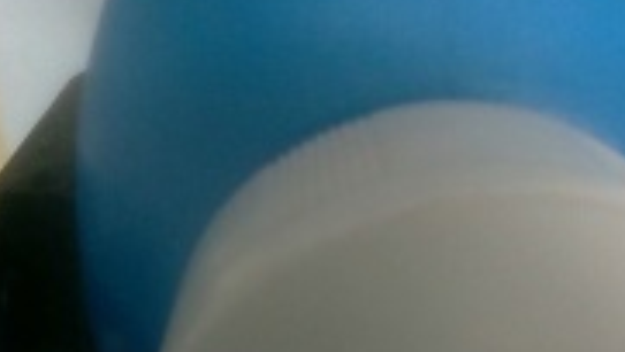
Question: Say which is nearer to the lens: point (115, 174) or point (329, 267). Reply in plain English.
Answer: From the camera's viewpoint, the closer of point (115, 174) and point (329, 267) is point (329, 267).

Question: Compute the depth of the bottle located at (405, 18) in camera coordinates. Roughly is fine. Reply in plain English.
Answer: Relative to the camera, the bottle located at (405, 18) sits at a depth of 78 millimetres.

Question: What's the distance from my viewpoint to point (364, 77)? Roughly is fine. Reply in plain English.
Answer: The camera is separated from point (364, 77) by 77 millimetres.

Question: Tell me how far it is between point (329, 267) and the bottle located at (405, 18). Roughly is fine. Reply in plain English.
Answer: The real-world distance between point (329, 267) and the bottle located at (405, 18) is approximately 30 millimetres.

Question: What depth would a depth sensor at the camera report for point (143, 264)? Roughly is fine. Reply in plain English.
Answer: Along the camera's viewing axis, point (143, 264) is 85 millimetres out.

Question: From where this photo was taken, how far away is point (454, 56)? Roughly is fine. Reply in plain English.
Answer: Point (454, 56) appears at a camera distance of 78 millimetres.

Question: If I'm looking through this camera, how far away is point (202, 191)? Roughly is fine. Reply in plain English.
Answer: The z-distance from the camera to point (202, 191) is 81 millimetres.

